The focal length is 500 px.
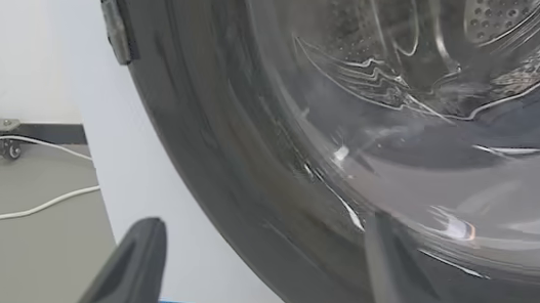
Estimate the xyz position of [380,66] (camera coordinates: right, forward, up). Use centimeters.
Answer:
(9.0, 41.4, 6.9)

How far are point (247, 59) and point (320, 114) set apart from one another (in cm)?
8.3

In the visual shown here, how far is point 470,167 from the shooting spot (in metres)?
0.418

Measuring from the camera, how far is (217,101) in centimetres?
36.9

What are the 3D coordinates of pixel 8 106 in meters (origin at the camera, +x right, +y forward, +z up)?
(-0.579, 1.141, 0.097)

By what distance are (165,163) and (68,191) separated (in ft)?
2.132

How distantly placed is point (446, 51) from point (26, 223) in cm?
81.0

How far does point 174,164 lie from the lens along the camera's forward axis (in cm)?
39.5

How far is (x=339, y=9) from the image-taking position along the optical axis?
390mm

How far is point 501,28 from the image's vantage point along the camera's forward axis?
1.285 feet

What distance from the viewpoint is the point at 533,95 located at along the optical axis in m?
0.407

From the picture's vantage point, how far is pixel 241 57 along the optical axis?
0.365 m

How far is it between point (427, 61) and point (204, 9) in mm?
185

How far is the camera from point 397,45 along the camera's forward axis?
406 millimetres

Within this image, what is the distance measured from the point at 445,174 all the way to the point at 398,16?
13.6 cm

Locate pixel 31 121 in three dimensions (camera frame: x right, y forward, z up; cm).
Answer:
(-53.7, 115.6, 6.6)

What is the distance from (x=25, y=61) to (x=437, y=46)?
3.084ft

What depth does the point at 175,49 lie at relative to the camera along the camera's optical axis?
0.354 m
